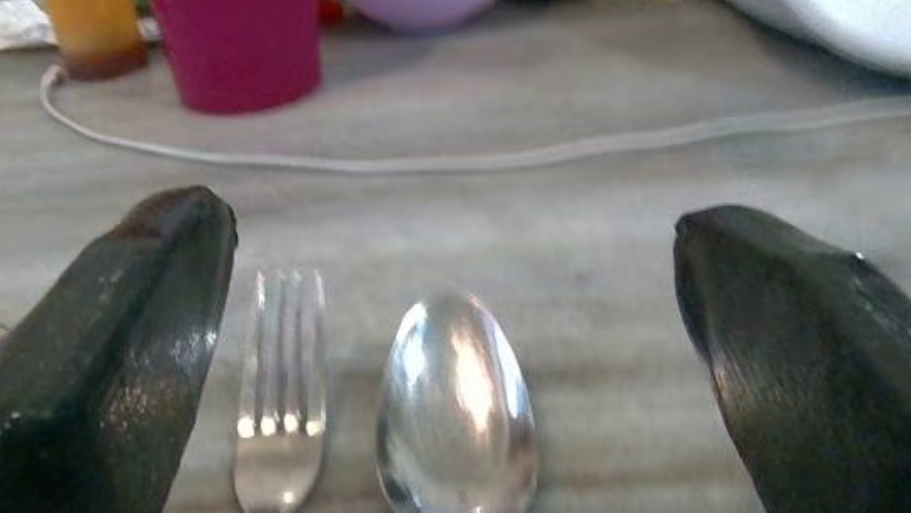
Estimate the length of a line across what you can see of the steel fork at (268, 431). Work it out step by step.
Physical size: about 2.4 cm
Endpoints: (237, 429), (325, 437)
Apparent size = sqrt((325 - 237)^2 + (437 - 429)^2) = 88 px
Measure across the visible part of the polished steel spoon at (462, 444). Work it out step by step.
Physical size: about 4.0 cm
Endpoints: (376, 444), (537, 444)
Apparent size = 537 - 376 = 161 px
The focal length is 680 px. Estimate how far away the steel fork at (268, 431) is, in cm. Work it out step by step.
Distance = focal length * physical size / apparent size = 680 * 2.4 / 88 = 18.5 cm
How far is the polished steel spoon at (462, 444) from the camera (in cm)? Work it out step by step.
Distance = focal length * physical size / apparent size = 680 * 4.0 / 161 = 16.9 cm
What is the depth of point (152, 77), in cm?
43.1
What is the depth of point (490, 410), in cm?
16.8
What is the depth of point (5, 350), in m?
0.063
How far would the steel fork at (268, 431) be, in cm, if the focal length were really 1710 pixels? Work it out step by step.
Distance = focal length * physical size / apparent size = 1710 * 2.4 / 88 = 46.6 cm
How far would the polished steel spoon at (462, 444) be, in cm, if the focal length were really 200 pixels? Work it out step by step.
Distance = focal length * physical size / apparent size = 200 * 4.0 / 161 = 5.0 cm
